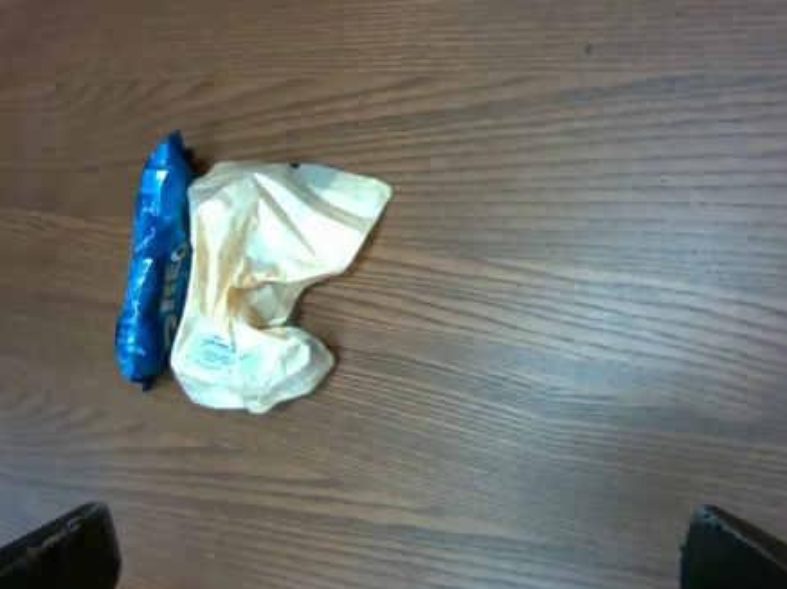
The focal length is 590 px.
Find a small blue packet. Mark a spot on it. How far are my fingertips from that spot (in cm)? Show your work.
Where the fingertips would meet: pixel (395, 535), depth ≈ 9.5 cm
Small blue packet: pixel (159, 262), depth ≈ 43.0 cm
Ahead = object depth - fingertip depth = 43.0 - 9.5 = 33.5 cm
Right of the fingertips ≈ -17.5 cm
Down from the fingertips ≈ -7.8 cm
Straight-line distance = √(ahead² + right² + down²) = √(33.5² + (-17.5)² + (-7.8)²) = 38.6 cm
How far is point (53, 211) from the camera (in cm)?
53.0
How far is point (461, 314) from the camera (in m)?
0.377
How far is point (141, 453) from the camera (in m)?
0.468
